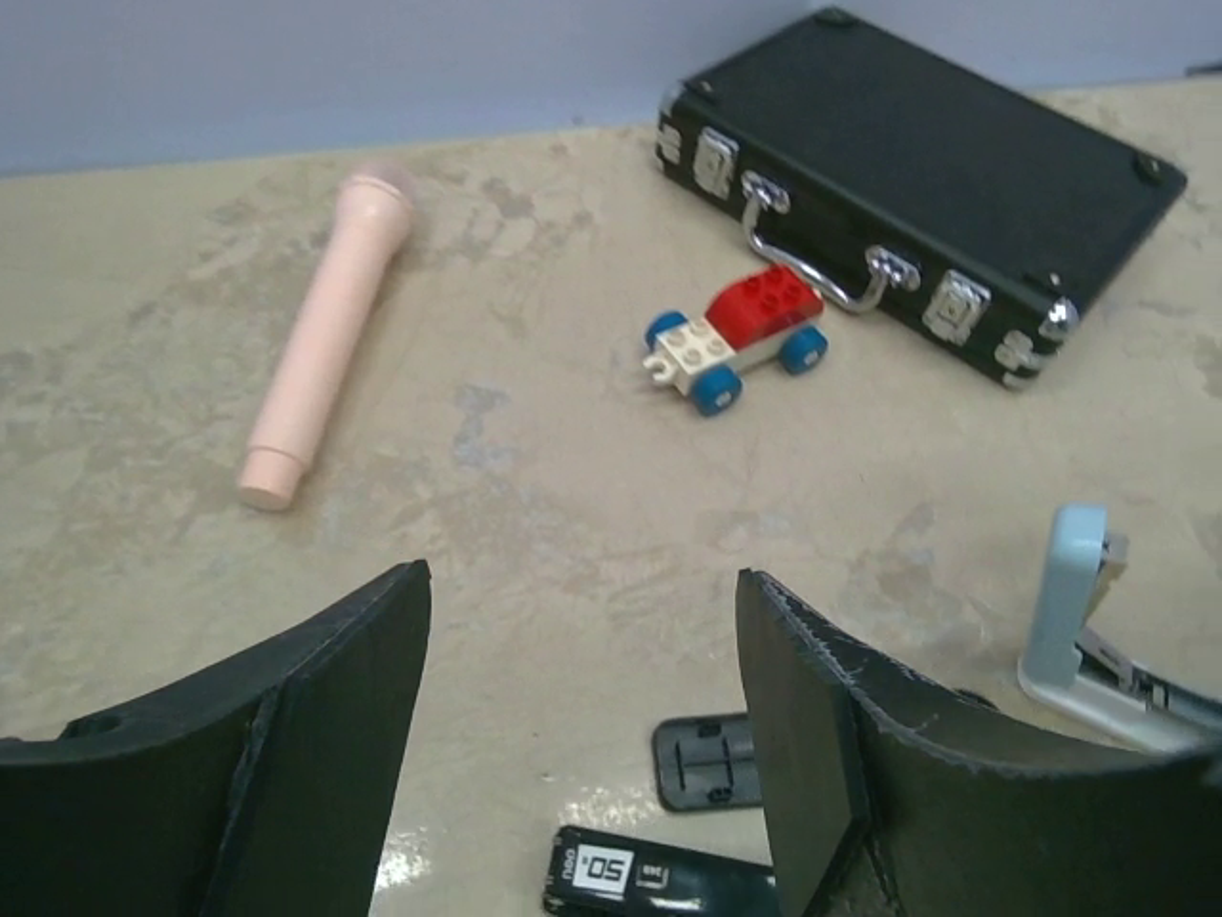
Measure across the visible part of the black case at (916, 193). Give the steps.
Actual span ~ 29.1 cm
Edge pixels: (680, 83), (1107, 283)
Apparent span = sqrt((1107 - 680)**2 + (283 - 83)**2) = 472 px
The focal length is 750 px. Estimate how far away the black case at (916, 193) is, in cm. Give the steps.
Distance from the camera = focal length * actual span / apparent span = 750 * 29.1 / 472 = 46.2 cm
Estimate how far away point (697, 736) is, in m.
0.317
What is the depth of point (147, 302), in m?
0.434
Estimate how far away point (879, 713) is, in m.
0.078
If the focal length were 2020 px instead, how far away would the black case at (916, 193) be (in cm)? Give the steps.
Distance from the camera = focal length * actual span / apparent span = 2020 * 29.1 / 472 = 124.5 cm
